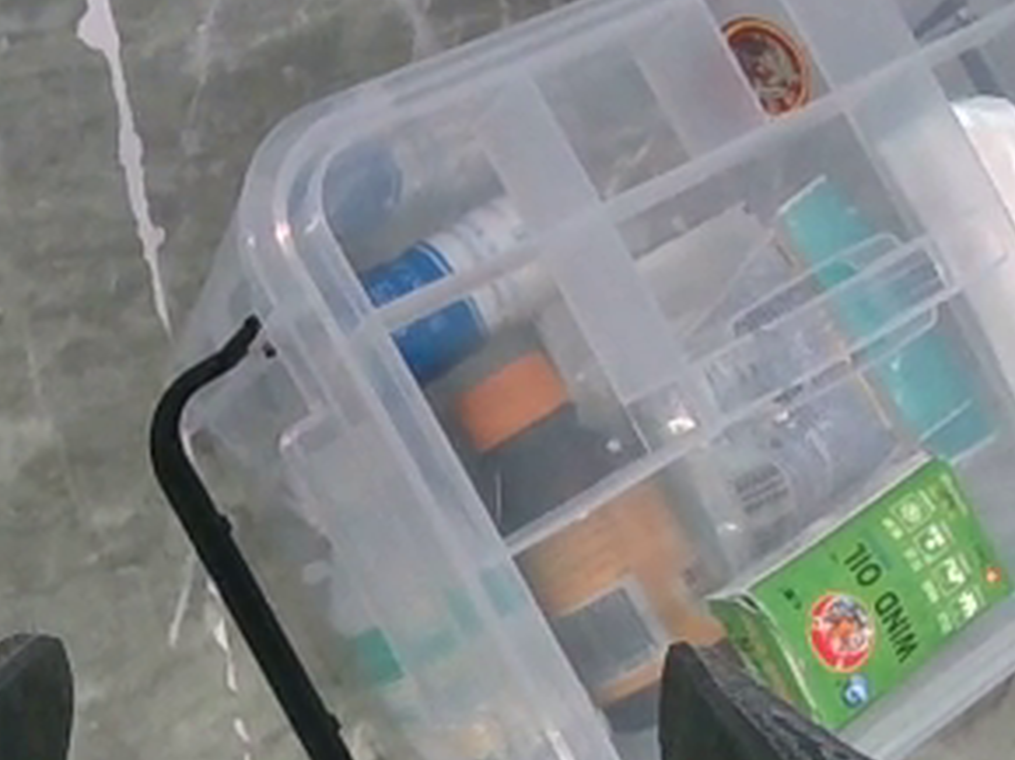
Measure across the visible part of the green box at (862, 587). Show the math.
Actual size: about 3.3 cm
Endpoints: (828, 533), (917, 671)
Apparent size = sqrt((917 - 828)^2 + (671 - 533)^2) = 164 px
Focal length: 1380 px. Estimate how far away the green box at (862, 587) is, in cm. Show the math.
Distance from the camera = focal length * actual size / apparent size = 1380 * 3.3 / 164 = 27.8 cm
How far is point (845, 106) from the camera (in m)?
0.29
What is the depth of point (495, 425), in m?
0.36
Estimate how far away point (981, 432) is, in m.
0.31
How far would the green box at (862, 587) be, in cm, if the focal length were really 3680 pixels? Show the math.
Distance from the camera = focal length * actual size / apparent size = 3680 * 3.3 / 164 = 74.0 cm
